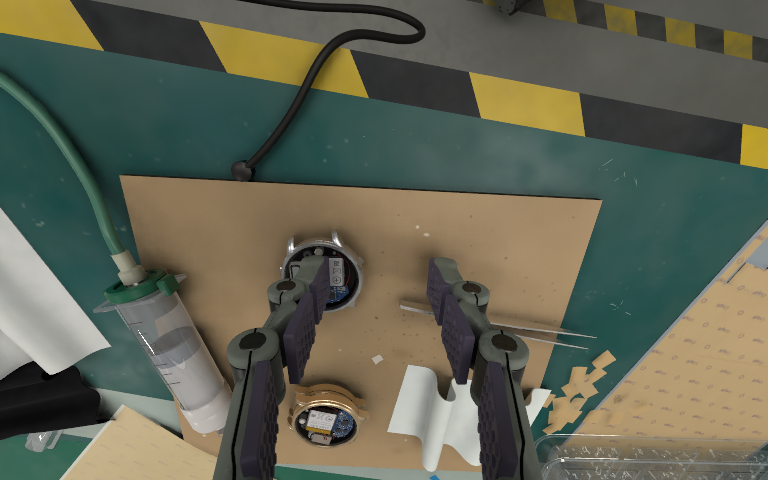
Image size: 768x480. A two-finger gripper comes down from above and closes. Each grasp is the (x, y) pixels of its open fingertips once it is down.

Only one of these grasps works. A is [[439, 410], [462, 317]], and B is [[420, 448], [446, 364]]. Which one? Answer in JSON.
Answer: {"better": "B", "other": "finger_hits_object"}

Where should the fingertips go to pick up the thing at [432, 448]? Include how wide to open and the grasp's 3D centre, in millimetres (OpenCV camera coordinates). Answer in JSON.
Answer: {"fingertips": [[409, 408], [455, 410]], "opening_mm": 33, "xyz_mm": [34, 120, 204]}

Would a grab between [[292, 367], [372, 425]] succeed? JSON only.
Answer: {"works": true}

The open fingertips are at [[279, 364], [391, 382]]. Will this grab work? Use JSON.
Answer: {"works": false, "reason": "slips"}

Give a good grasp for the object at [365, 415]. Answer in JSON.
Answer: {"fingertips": [[276, 396], [383, 410]]}

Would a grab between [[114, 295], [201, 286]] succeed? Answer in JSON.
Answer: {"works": true}

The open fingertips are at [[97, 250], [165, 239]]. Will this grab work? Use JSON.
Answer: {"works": true}

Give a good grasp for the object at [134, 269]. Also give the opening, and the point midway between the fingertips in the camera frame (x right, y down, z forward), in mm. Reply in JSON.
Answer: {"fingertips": [[100, 242], [156, 236]], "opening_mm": 29, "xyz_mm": [-131, 0, 148]}

